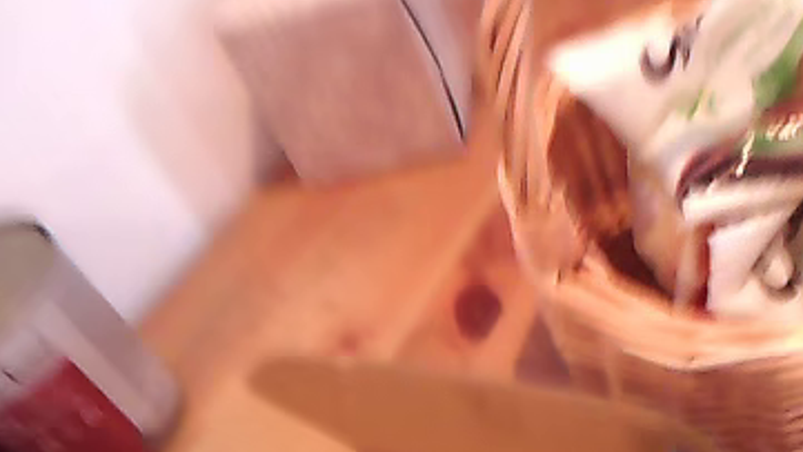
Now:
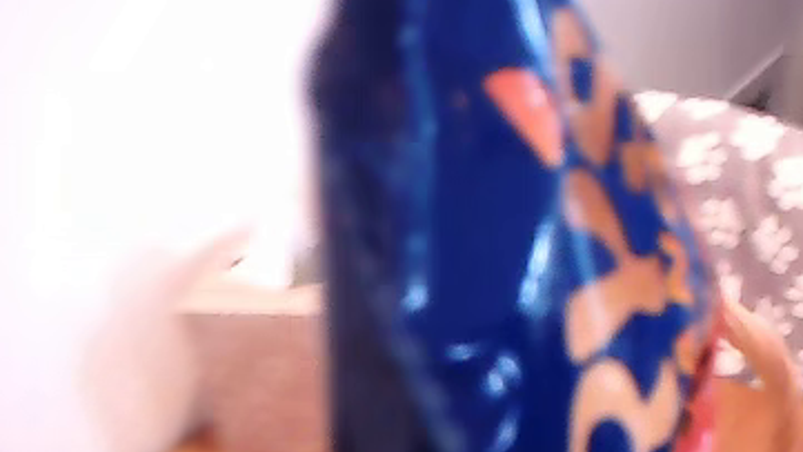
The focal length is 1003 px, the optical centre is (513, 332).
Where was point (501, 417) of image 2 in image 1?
moved
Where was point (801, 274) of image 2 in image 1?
out of view
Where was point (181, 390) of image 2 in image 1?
[243, 130]
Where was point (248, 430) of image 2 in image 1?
[320, 149]
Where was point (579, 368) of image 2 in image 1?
moved
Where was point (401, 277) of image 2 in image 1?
moved
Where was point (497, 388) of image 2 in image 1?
moved
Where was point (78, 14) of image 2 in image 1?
out of view
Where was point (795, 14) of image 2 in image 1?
out of view
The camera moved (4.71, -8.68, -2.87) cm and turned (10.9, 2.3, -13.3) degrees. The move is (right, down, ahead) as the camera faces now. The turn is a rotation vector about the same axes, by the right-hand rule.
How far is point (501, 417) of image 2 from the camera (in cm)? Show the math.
In image 1: it moved, so can't triangulate
Estimated depth ≈ 6.6 cm
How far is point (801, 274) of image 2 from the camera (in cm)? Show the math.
In image 1: out of view, so can't triangulate
Estimated depth ≈ 62.4 cm
